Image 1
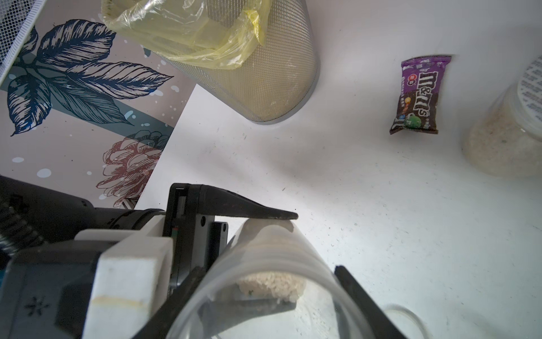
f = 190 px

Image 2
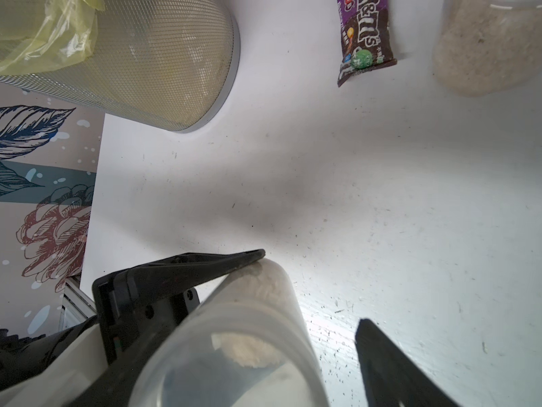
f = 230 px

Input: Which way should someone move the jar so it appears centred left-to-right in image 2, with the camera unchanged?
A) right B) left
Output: B
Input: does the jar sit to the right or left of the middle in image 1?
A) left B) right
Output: B
